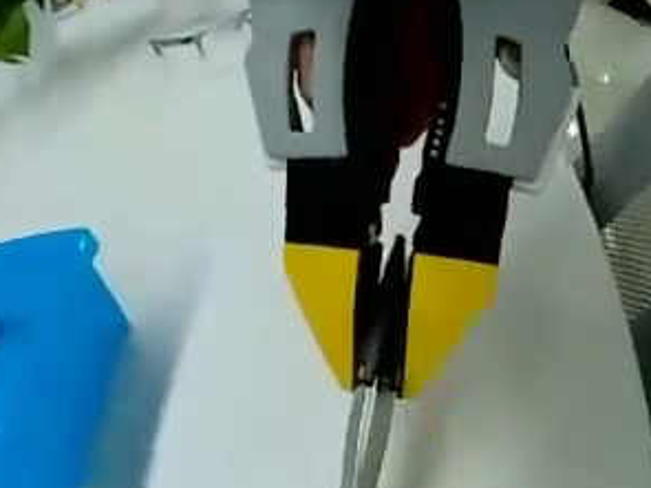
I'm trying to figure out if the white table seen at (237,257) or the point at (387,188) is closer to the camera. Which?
the point at (387,188)
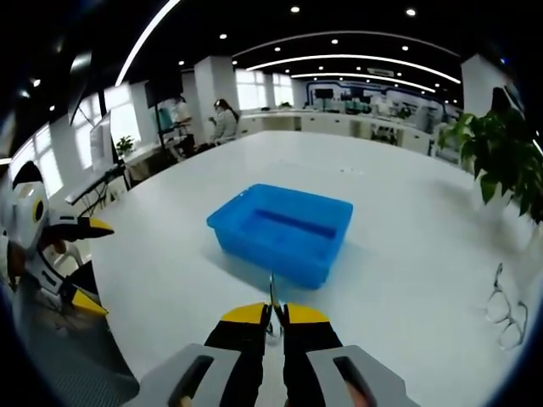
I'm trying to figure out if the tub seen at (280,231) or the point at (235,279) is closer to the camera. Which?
the point at (235,279)
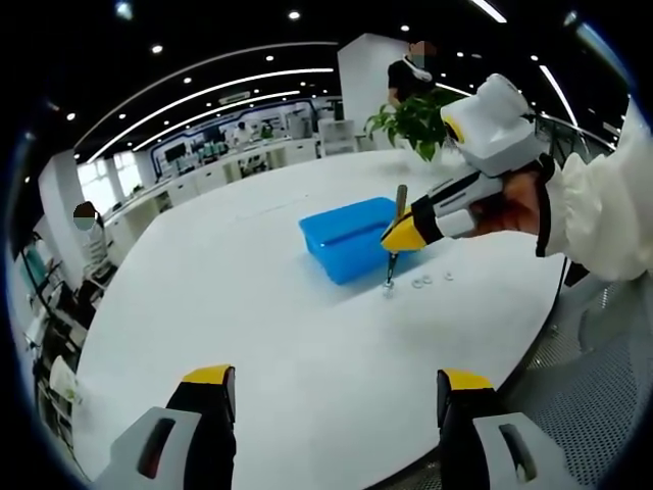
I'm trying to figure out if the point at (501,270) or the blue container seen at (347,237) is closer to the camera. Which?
the point at (501,270)
